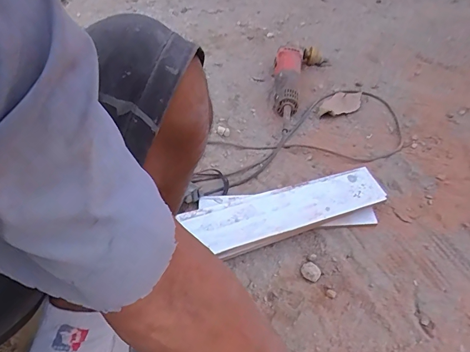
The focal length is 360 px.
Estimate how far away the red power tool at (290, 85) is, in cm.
88.6
